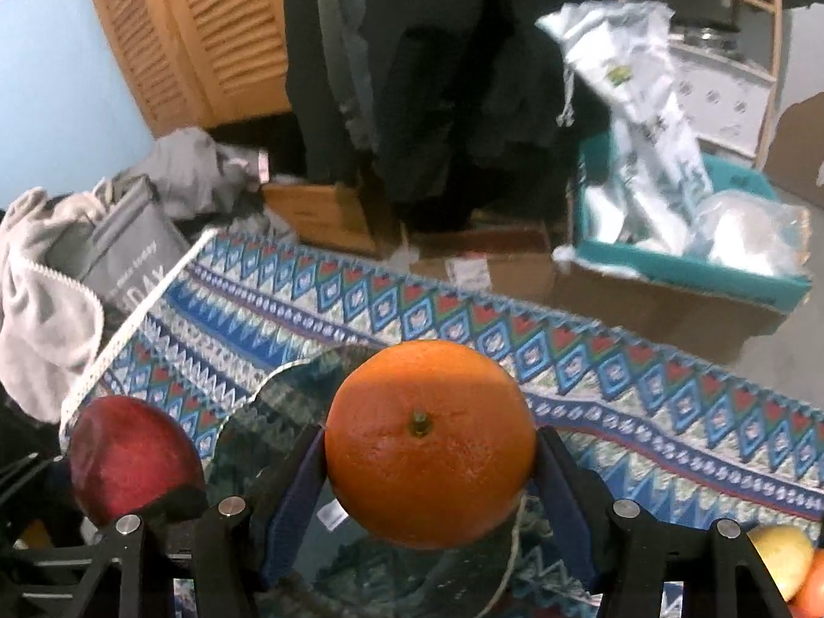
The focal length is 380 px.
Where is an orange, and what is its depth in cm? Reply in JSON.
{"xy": [430, 441], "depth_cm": 8.8}
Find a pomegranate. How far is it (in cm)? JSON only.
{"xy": [130, 462], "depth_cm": 10.9}
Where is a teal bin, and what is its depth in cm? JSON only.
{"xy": [688, 265], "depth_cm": 36.5}
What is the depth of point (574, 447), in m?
0.24
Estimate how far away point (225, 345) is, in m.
0.39
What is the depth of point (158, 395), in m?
0.36
